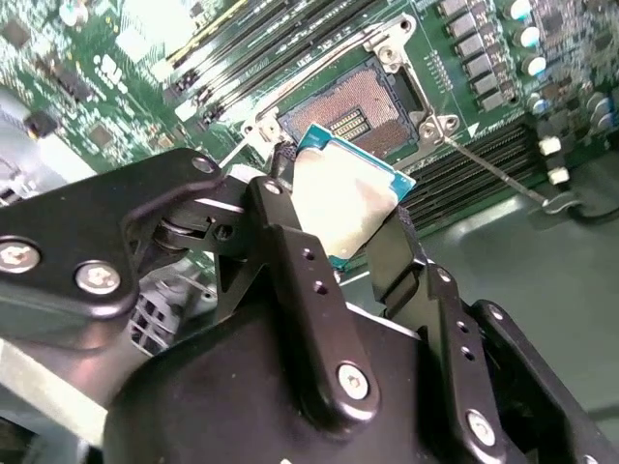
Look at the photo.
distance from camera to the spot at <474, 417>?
Its depth is about 7.0 cm.
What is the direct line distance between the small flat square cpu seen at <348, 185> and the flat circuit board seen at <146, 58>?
roughly 12.8 cm
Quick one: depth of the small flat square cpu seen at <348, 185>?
I'd estimate 14.4 cm.
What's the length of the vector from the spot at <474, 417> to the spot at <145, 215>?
Approximately 7.7 cm.
